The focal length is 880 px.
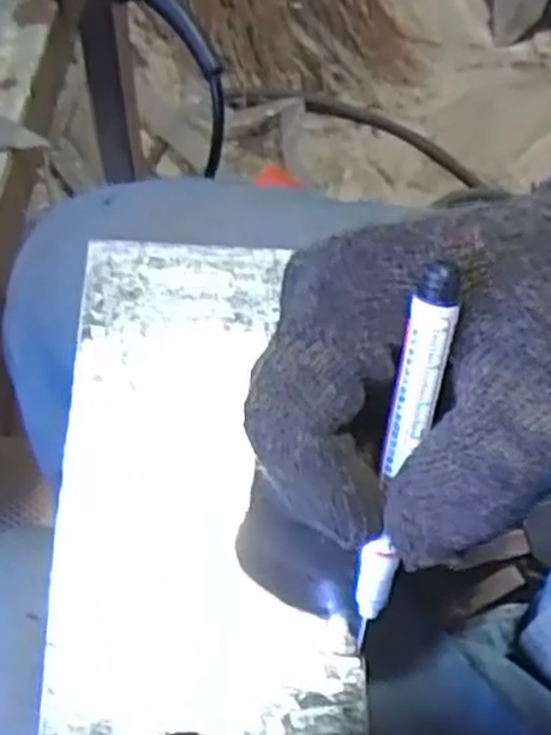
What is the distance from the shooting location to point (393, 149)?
1.159 meters

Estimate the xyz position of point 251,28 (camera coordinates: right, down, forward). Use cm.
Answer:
(-3.3, -45.8, 121.3)

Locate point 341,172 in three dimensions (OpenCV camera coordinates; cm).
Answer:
(8.4, -24.9, 114.4)

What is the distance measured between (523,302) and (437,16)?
1182 mm

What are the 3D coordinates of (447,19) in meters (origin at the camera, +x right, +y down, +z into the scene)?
(0.243, -0.493, 1.288)

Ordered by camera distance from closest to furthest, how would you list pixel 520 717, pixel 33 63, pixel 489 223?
pixel 489 223, pixel 520 717, pixel 33 63

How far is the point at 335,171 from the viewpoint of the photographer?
44.89 inches

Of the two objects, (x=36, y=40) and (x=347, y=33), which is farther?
(x=347, y=33)

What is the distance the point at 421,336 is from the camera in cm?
22.0

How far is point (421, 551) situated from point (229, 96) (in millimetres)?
1016

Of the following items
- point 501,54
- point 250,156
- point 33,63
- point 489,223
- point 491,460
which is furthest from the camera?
point 501,54

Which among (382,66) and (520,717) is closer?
(520,717)

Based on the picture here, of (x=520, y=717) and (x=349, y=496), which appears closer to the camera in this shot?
(x=349, y=496)

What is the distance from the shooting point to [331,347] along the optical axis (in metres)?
0.219

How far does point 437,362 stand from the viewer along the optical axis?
0.222m

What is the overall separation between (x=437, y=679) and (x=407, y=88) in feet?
3.416

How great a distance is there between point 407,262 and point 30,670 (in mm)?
168

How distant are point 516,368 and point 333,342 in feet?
0.147

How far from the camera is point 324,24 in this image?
1.258 m

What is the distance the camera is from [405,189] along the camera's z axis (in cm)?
113.2

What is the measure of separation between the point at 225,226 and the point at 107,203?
0.051 meters

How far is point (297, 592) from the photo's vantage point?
11.30 inches

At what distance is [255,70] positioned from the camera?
1.213 m
